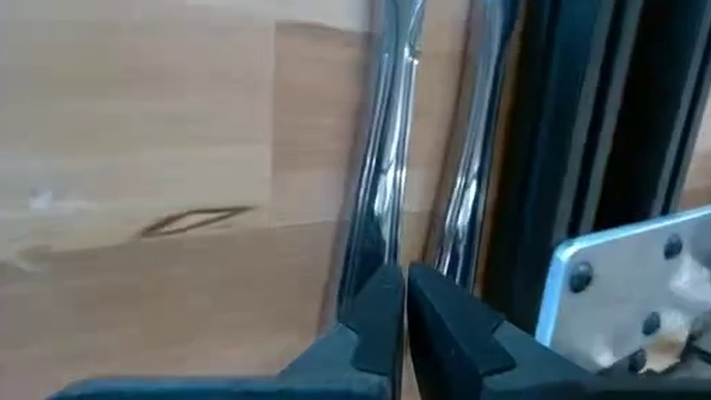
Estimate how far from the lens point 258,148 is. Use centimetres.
9.9 centimetres
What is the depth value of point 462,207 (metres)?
0.134 metres
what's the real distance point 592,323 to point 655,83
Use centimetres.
9.1 centimetres
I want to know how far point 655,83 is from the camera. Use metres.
0.165 metres
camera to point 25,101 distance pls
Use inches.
3.0 inches
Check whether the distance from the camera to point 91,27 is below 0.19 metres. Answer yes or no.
yes
